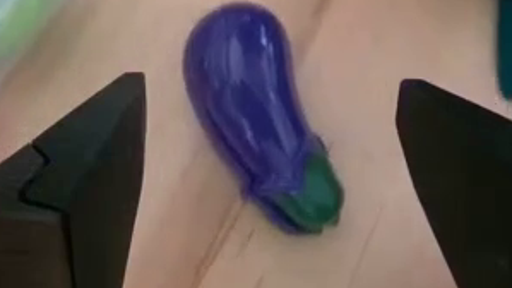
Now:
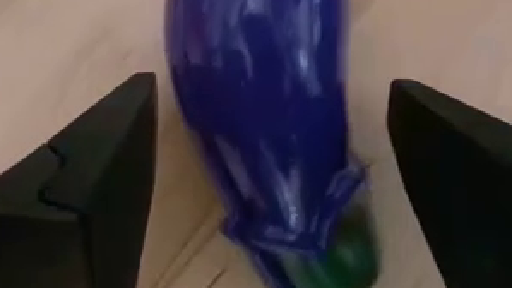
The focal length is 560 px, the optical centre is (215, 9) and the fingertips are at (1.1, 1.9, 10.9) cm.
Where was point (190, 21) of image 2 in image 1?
[200, 77]
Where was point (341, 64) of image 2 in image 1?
[293, 86]
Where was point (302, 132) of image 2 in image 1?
[279, 130]
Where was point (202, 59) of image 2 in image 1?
[213, 98]
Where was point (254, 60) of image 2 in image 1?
[241, 91]
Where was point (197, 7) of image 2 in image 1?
[201, 67]
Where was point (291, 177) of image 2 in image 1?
[276, 152]
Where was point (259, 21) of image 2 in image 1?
[238, 66]
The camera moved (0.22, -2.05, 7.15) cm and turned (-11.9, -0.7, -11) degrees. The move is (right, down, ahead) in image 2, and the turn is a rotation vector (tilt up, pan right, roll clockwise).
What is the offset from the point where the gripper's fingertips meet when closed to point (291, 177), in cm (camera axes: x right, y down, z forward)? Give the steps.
In image 1: (276, 152)
Lens distortion: small
With the camera's turn undone = (276, 152) rotated by (11.9, 0.7, 11) degrees = (264, 43)
Shift in y = 43 - 177 = -134 px
Pixels from centre = 43 - 9 = 34 px
Depth = (focal length · move down - pixels from centre · move ahead) / shift = (560 · (-2.05) - 34 · 7.15) / (-134) = (-1148 - 243.1) / (-134) = -1391.1 / (-134) = 10.4 cm
Right of the camera = (x - centre x) · depth / focal length = (291 - 215) · 10.4 / 560 = 1.4 cm
Down from the camera = (y - centre y) · depth / focal length = (177 - 9) · 10.4 / 560 = 3.1 cm
Offset = (right, down, depth) - fingertips = (1.4, 3.1, 10.4) - (1.1, 1.9, 10.9) = (0.3, 1.2, -0.5) cm
Would the fingertips close on that exact spot? maybe
